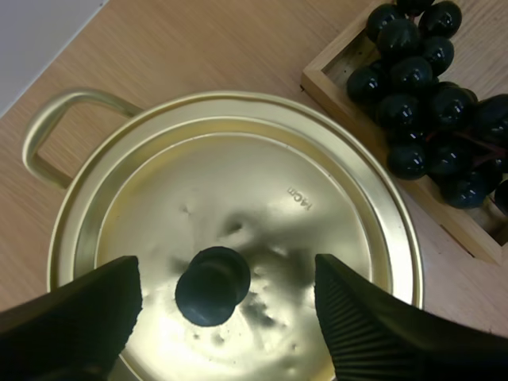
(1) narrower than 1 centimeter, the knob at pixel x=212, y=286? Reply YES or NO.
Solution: NO
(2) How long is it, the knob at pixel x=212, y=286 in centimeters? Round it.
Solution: approx. 3 centimeters
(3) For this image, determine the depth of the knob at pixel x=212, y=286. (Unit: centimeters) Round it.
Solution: approx. 11 centimeters
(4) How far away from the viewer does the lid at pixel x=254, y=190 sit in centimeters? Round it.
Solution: approx. 14 centimeters
